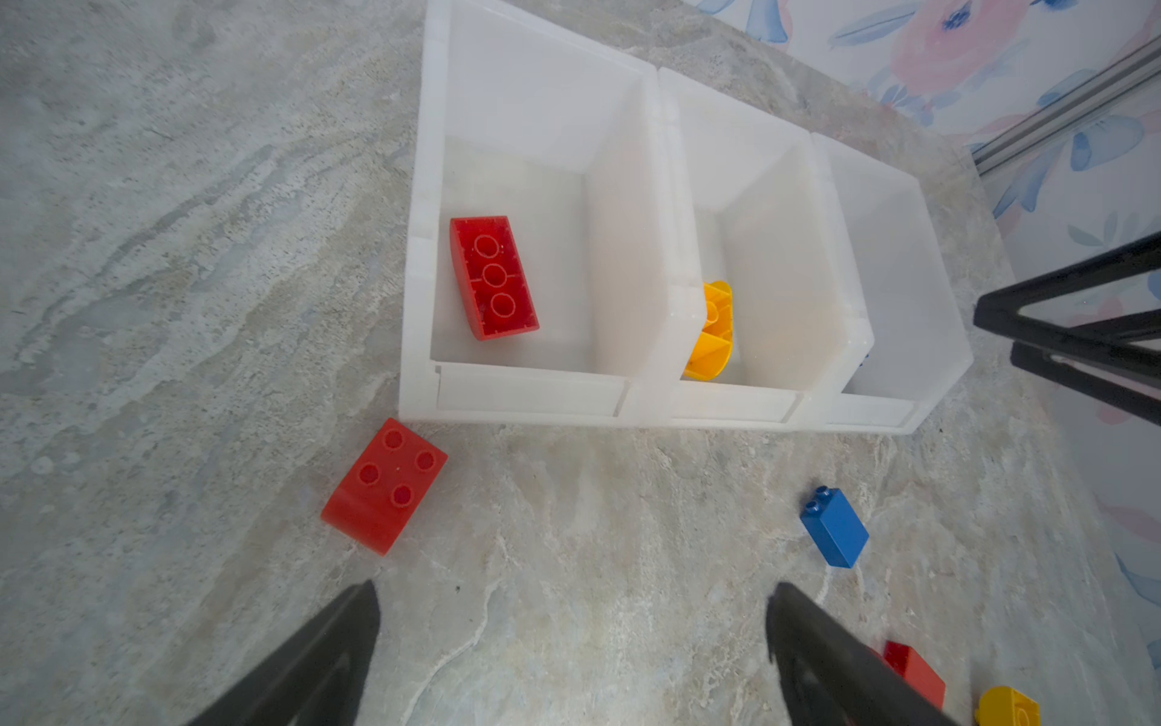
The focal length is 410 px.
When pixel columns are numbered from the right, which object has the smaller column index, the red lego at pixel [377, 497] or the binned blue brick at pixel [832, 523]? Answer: the binned blue brick
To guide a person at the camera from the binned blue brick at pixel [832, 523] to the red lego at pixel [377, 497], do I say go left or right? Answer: left
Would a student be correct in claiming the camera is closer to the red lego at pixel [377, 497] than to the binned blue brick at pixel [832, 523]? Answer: yes
